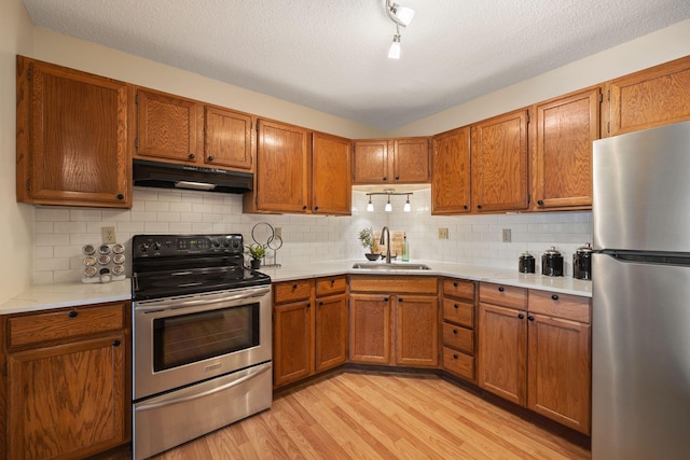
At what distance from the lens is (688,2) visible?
1.68 meters

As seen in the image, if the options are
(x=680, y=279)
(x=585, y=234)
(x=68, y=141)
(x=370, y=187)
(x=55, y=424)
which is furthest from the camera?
(x=370, y=187)

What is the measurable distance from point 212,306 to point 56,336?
2.41ft

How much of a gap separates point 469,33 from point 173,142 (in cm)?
216

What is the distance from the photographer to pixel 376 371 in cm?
272

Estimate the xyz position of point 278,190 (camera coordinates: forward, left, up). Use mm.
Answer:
(2648, 585, 352)

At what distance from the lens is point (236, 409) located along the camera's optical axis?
201cm

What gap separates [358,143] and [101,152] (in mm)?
2118

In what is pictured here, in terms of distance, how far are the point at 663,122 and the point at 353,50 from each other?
191cm

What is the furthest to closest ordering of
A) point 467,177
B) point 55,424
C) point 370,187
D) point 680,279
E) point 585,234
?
point 370,187 > point 467,177 > point 585,234 > point 55,424 > point 680,279

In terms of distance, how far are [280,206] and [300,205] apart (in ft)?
0.64

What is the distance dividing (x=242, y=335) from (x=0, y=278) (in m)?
1.26

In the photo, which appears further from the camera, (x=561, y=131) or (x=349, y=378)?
(x=349, y=378)

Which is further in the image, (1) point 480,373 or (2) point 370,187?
(2) point 370,187

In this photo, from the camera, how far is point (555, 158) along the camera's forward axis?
2.12m

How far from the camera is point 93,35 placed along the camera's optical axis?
2.00m

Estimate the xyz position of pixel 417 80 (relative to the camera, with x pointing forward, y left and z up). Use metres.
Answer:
(2.57, -0.62, 1.29)

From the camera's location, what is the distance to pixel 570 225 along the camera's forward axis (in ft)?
7.56

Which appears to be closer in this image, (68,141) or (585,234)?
(68,141)

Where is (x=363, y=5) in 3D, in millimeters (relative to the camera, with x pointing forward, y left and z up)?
(1714, -108, 1281)

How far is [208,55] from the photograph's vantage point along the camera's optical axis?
7.31 feet

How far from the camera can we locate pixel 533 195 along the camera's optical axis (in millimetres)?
2227

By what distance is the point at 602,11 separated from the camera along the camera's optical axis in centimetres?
175
